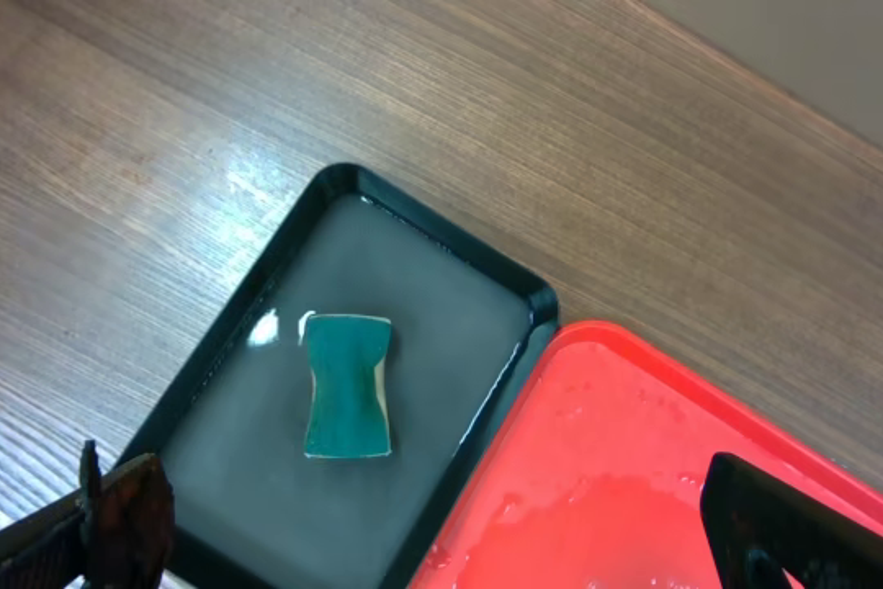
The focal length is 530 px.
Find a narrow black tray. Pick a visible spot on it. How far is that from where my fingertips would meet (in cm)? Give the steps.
Where the fingertips would meet: pixel (433, 483), depth ~ 9.5 cm
Narrow black tray: pixel (291, 521), depth ~ 34.9 cm
Ahead = object depth - fingertip depth = 34.9 - 9.5 = 25.4 cm
Right of the fingertips ~ -9.6 cm
Down from the fingertips ~ 11.5 cm
Distance = sqrt(ahead**2 + right**2 + down**2) = sqrt(25.4**2 + (-9.6)**2 + 11.5**2) = 29.5 cm
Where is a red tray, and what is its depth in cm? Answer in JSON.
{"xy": [574, 516], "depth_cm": 36.8}
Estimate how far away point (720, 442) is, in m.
0.380
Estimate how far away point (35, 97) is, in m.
0.378
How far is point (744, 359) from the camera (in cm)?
40.0
